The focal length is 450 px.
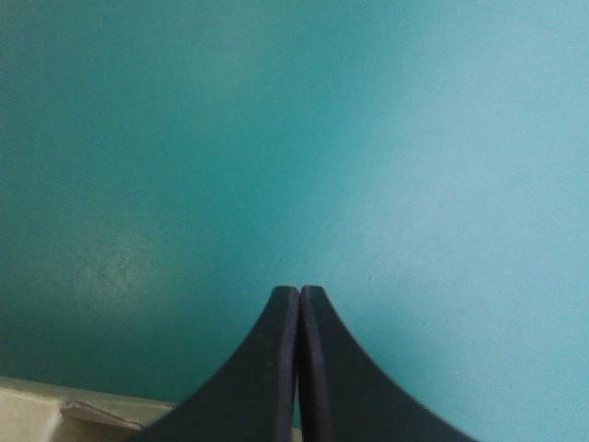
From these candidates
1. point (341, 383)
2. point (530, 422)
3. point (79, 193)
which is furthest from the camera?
point (79, 193)

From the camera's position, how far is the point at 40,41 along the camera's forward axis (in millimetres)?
371

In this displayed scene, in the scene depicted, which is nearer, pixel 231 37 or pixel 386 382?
pixel 386 382

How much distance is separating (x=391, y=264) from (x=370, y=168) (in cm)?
6.4

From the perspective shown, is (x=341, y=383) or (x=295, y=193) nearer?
(x=341, y=383)

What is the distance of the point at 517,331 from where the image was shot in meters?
0.26

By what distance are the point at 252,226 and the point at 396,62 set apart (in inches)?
5.91

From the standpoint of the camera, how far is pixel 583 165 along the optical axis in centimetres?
26.9

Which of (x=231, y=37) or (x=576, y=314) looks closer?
(x=576, y=314)

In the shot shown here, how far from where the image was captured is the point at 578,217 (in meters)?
0.26

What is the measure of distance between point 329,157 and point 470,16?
13.7cm

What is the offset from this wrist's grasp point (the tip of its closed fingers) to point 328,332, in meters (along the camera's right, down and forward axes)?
(0.006, -0.005, -0.029)

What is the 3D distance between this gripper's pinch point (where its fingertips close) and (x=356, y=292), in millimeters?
165

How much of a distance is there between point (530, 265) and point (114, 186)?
276 millimetres

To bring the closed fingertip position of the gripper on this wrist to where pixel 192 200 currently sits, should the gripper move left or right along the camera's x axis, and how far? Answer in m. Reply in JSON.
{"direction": "left", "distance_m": 0.071}

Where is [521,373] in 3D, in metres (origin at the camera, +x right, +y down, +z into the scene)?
(0.124, 0.095, 0.251)

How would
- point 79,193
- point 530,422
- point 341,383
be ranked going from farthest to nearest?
point 79,193, point 530,422, point 341,383

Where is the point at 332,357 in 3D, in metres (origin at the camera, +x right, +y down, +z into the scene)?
(0.007, 0.029, 0.084)

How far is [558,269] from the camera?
0.850 ft

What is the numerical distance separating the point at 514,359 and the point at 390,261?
8.5cm

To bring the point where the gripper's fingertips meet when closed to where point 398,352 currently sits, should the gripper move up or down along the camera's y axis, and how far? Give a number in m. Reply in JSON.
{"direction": "down", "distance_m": 0.057}

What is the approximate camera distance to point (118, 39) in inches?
14.23

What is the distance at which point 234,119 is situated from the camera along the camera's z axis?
32.8cm

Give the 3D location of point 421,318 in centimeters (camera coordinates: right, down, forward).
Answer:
(7.5, 7.0, 26.9)

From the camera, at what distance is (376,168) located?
299 millimetres

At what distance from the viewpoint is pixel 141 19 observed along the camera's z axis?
0.36 m

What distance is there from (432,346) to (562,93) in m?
0.17
